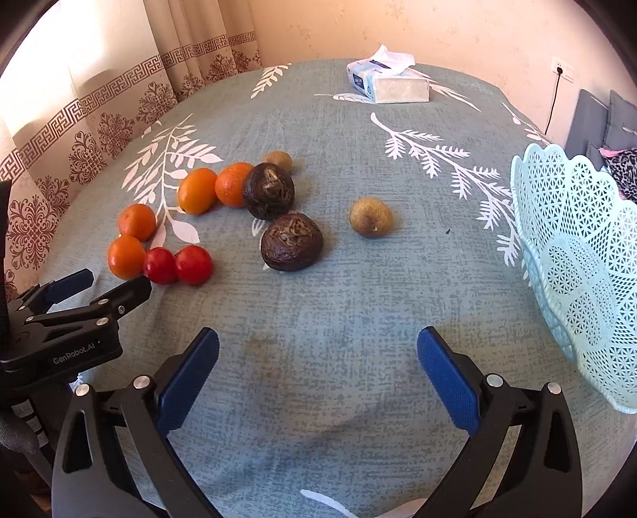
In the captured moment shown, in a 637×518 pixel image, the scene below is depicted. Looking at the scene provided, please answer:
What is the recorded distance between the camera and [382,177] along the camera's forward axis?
193 mm

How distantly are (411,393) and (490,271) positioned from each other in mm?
94

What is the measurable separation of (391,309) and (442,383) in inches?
2.18

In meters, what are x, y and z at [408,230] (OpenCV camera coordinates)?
(0.063, -0.022, 0.158)

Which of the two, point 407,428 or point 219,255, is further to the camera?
point 219,255

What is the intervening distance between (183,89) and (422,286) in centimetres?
74.8

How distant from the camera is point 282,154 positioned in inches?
7.77

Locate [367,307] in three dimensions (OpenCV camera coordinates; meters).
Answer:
(0.028, 0.025, 0.131)

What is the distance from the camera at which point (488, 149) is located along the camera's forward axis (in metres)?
0.21

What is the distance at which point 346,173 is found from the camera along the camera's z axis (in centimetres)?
20.1

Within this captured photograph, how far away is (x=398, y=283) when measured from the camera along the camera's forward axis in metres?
0.14

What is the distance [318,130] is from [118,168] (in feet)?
1.13

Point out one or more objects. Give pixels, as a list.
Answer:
- basket [577,255]

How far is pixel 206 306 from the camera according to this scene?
14.4cm

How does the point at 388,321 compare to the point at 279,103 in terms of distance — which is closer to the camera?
the point at 388,321

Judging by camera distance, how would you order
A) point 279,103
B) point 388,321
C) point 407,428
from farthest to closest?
point 279,103 > point 388,321 > point 407,428

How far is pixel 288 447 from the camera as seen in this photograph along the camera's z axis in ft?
0.30

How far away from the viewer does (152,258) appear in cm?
14.6
